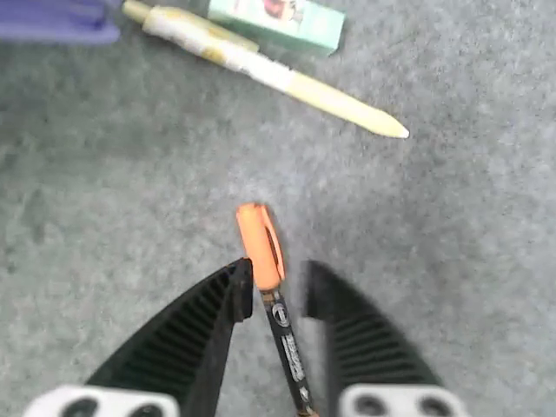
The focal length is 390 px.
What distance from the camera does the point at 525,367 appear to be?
0.240 m

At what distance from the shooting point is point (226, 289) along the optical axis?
117mm

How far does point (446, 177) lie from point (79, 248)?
0.630 ft

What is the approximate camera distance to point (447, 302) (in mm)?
225

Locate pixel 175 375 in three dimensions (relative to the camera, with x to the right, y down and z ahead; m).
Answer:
(-0.023, 0.035, 0.083)

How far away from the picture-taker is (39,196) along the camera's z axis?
0.572ft

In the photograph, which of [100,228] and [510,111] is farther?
[510,111]

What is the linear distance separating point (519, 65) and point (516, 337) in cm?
16.1

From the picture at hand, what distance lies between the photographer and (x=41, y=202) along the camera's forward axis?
0.573 feet

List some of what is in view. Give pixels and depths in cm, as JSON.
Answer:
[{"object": "orange-capped black pen", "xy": [261, 239], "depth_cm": 19.0}]

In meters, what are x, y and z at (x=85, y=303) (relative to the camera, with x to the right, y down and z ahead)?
(-0.093, 0.044, 0.182)

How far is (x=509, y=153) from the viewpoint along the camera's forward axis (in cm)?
22.8

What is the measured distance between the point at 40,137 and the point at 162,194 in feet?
0.186

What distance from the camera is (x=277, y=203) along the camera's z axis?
19.9 cm

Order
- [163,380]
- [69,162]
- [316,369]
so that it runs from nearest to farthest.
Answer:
[163,380]
[69,162]
[316,369]

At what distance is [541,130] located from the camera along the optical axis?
9.14 inches

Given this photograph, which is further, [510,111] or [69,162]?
[510,111]

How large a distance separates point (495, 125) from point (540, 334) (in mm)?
131
